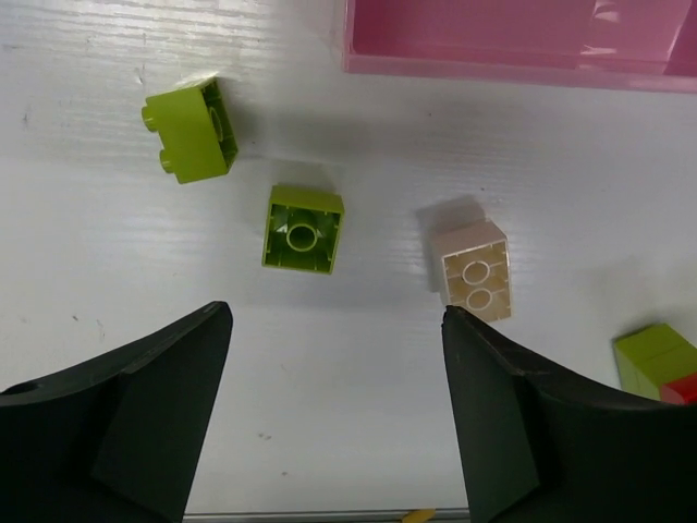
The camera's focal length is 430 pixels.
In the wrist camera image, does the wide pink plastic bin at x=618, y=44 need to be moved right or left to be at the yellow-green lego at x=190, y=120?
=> left
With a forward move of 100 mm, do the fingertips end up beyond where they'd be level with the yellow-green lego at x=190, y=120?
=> yes
